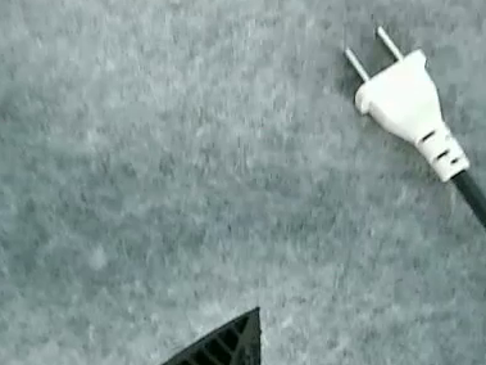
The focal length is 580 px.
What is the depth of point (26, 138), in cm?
18.4
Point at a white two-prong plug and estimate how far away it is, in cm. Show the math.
Position in the image: (398, 97)
Opposite edges: (376, 119), (436, 94)
Size in pixels = sqrt((436 - 376)**2 + (119 - 94)**2) = 65 px
Actual size ~ 1.9 cm
Depth = focal length * actual size / size in pixels = 580 * 1.9 / 65 = 17.0 cm
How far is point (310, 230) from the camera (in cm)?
18.3
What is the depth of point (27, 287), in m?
0.179
